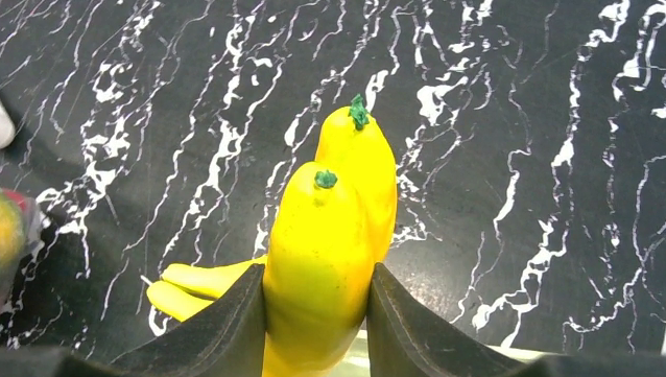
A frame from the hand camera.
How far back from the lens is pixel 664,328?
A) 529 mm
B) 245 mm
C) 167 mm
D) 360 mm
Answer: D
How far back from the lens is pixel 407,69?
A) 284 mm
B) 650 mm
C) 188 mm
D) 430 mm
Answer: D
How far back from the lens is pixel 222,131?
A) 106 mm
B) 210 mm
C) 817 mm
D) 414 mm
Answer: D
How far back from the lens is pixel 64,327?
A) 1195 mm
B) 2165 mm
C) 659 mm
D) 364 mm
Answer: D
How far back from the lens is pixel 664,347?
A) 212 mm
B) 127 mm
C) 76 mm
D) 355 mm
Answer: D
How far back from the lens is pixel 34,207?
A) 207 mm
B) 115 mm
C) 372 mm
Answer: C
